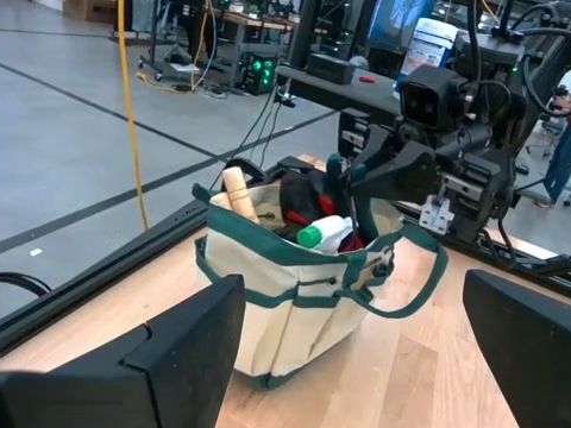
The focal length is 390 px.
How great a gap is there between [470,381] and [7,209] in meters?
2.098

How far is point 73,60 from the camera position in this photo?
424.6 cm

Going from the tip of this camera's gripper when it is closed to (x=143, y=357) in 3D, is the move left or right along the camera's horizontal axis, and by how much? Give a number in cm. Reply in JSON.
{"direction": "left", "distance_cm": 4.2}

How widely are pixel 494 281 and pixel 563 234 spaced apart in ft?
12.155

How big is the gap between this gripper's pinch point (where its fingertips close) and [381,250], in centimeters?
22.5

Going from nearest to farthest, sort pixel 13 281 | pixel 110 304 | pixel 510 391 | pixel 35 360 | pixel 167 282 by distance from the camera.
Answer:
pixel 510 391, pixel 35 360, pixel 110 304, pixel 167 282, pixel 13 281

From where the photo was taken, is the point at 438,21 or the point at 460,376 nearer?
the point at 460,376

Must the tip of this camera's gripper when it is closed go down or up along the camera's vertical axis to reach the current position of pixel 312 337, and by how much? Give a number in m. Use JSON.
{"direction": "down", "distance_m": 0.086}

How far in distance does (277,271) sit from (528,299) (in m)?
0.213

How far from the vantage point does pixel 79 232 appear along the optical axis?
184.1 centimetres

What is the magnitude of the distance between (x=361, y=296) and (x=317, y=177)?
11.5cm

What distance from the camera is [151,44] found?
15.166ft

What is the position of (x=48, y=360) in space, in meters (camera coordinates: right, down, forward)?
(-0.193, 0.120, 0.327)

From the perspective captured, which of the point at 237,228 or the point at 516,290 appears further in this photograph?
the point at 237,228

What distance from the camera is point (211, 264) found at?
32.2cm

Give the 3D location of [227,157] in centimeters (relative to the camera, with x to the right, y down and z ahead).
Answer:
(-43.5, -43.2, 299.7)

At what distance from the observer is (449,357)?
0.427 metres

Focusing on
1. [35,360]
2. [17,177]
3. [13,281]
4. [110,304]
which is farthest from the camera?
[17,177]

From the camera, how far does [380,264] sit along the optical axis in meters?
0.334

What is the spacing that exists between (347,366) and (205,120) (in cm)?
346.9

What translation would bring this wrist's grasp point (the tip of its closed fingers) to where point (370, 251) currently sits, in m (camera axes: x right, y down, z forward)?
(0.050, 0.010, 0.200)

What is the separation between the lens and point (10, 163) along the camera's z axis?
222.8 cm

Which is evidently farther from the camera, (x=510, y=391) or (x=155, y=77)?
(x=155, y=77)

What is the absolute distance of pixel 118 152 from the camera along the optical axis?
8.689ft

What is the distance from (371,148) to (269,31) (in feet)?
17.094

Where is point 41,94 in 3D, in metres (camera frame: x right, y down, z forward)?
(-1.941, -0.953, 3.216)

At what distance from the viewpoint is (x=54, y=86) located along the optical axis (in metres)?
3.448
